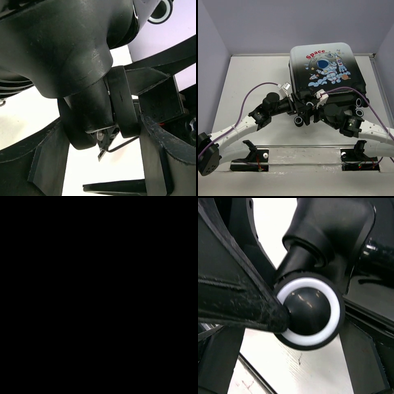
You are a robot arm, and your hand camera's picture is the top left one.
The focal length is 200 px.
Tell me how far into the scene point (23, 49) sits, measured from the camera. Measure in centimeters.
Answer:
About 8.4cm
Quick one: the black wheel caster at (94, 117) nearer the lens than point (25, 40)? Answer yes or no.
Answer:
No
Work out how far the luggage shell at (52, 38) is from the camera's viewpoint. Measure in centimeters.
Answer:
About 8.2cm
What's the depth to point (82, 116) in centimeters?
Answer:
About 11.7cm
